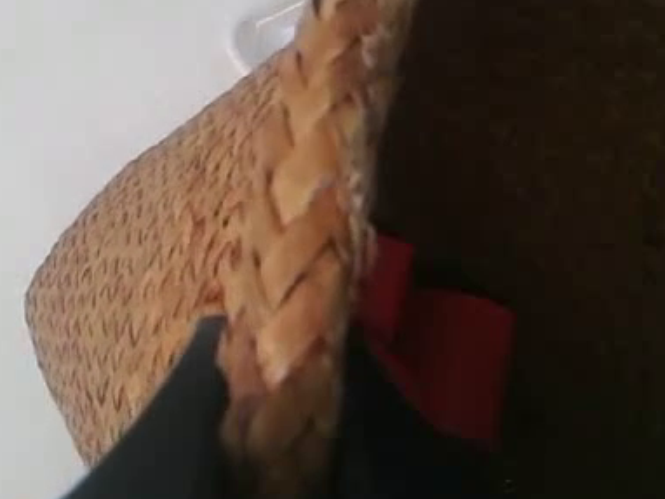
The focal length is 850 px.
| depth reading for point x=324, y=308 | 83mm |
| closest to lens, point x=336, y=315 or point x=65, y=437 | point x=336, y=315 |
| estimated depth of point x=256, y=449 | 84mm |
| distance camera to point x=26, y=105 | 466mm |
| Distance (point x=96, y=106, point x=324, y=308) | 422mm |
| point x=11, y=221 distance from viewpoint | 433mm |
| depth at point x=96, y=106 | 474mm |
